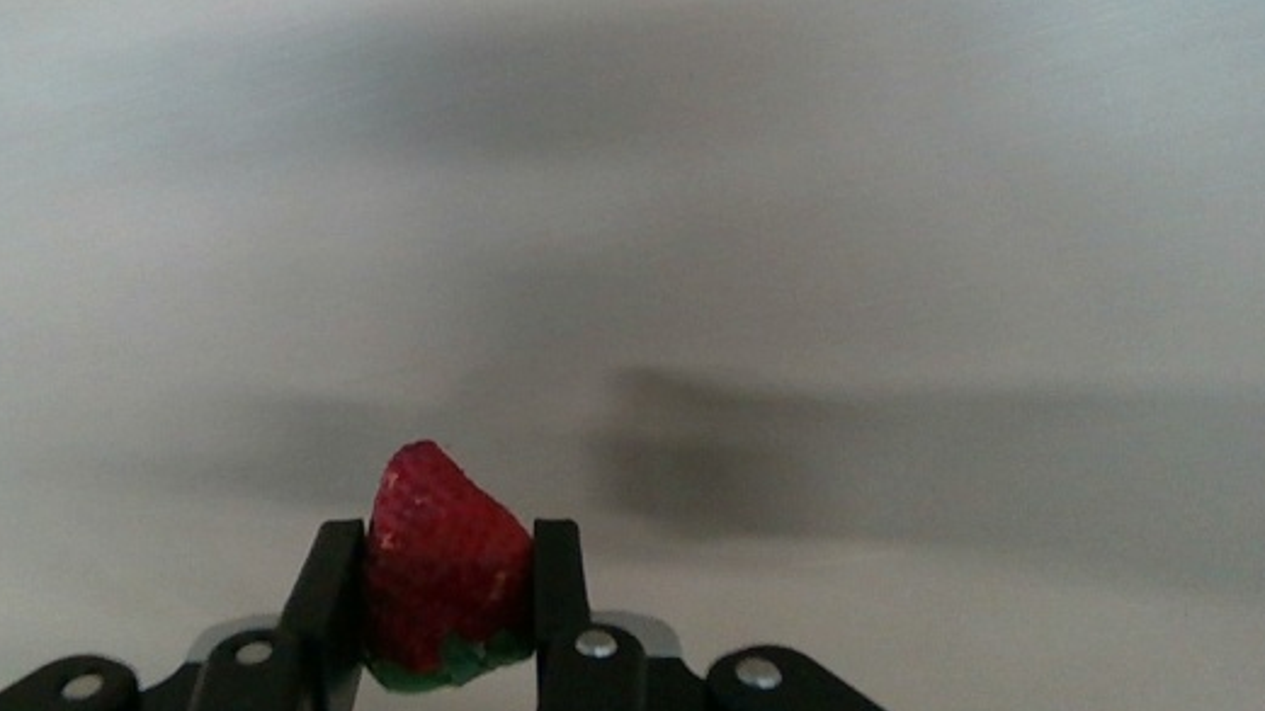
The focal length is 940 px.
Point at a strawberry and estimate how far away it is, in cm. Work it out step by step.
Location: (447, 556)
Edge pixels: (447, 457), (447, 683)
Apparent size = 683 - 457 = 226 px
Actual size ≈ 3.4 cm
Depth = focal length · actual size / apparent size = 940 · 3.4 / 226 = 14.1 cm
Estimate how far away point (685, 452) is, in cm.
19.1
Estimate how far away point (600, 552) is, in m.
0.20
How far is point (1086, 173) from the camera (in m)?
0.16
